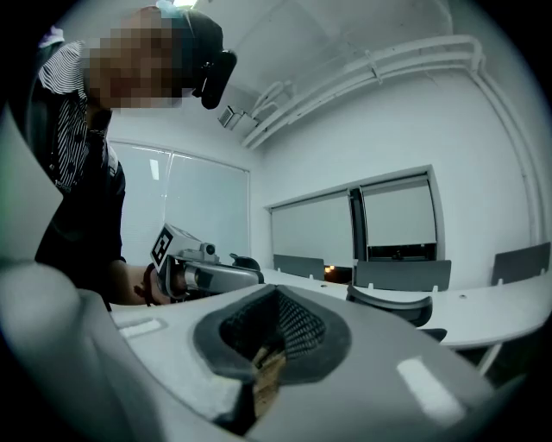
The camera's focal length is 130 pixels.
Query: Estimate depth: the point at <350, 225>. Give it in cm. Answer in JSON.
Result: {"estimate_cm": 134}
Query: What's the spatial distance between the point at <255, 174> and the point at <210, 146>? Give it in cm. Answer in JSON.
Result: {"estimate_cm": 87}
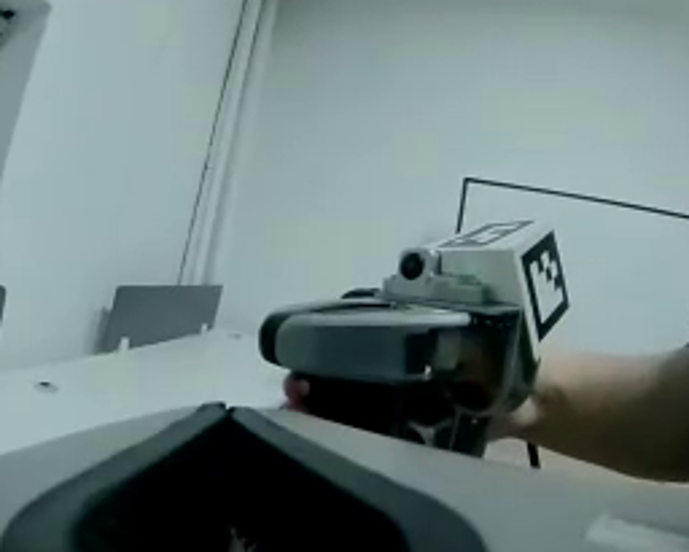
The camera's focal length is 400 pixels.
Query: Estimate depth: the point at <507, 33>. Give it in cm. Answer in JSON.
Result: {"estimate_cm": 202}
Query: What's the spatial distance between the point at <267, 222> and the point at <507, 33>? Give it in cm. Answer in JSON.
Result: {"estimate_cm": 167}
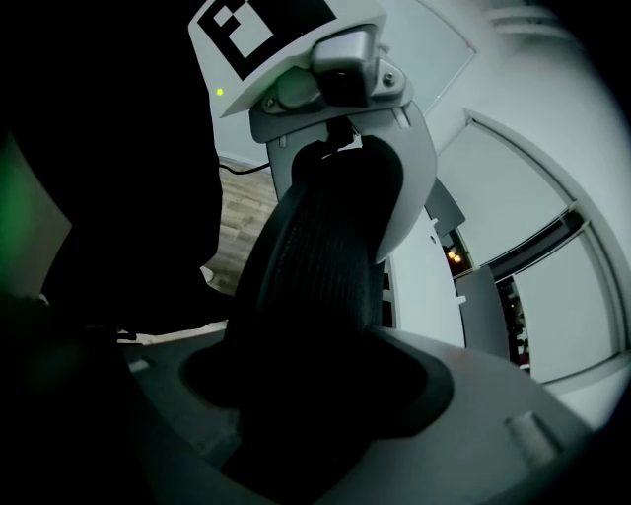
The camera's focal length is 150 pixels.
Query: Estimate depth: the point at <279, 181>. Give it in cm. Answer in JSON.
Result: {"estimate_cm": 11}
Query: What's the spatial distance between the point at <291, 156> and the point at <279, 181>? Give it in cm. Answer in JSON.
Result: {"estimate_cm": 2}
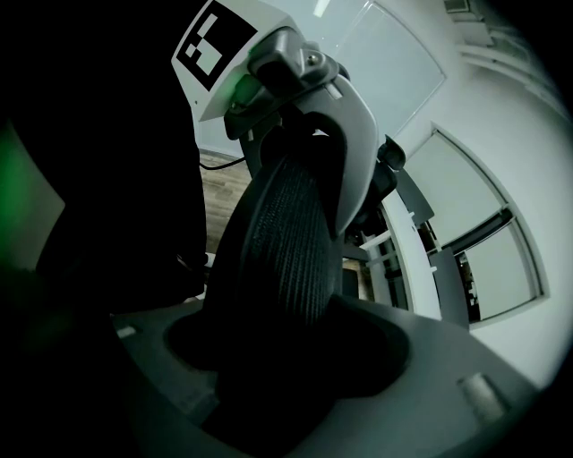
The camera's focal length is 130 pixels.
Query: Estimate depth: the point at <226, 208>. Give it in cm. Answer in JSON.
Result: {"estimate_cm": 131}
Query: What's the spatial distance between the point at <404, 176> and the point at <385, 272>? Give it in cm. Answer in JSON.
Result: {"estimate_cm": 134}
